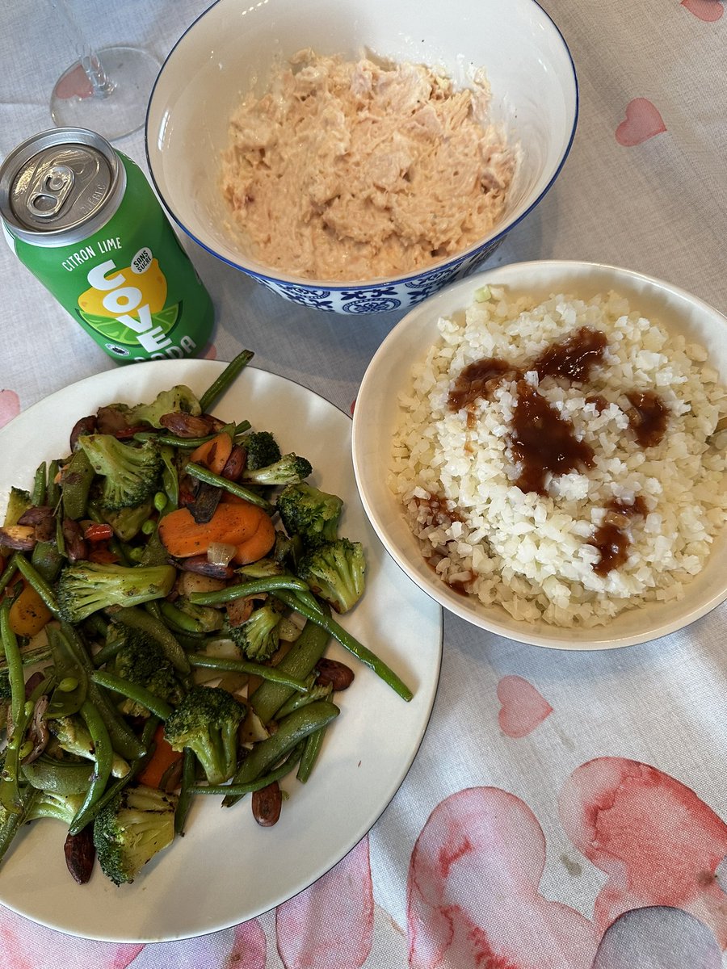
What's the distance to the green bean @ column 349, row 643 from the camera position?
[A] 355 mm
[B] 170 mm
A
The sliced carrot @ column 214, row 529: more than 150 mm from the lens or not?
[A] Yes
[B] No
A
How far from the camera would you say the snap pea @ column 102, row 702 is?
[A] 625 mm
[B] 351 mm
B
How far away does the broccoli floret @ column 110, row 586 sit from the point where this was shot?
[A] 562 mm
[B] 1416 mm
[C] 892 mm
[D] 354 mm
D
